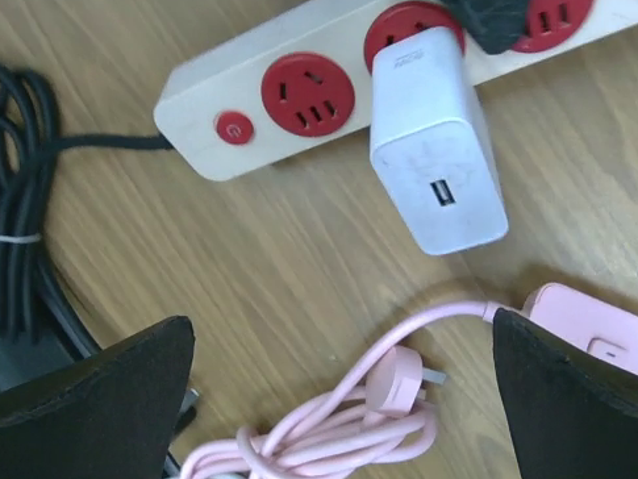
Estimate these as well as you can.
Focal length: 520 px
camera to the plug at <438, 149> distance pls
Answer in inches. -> 5.7 in or so.
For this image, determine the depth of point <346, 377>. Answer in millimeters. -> The depth is 268 mm.
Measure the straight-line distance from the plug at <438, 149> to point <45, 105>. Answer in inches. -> Around 9.9 in.
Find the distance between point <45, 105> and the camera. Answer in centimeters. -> About 30.5 cm.
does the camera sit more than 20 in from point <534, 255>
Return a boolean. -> False
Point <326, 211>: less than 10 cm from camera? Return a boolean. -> False
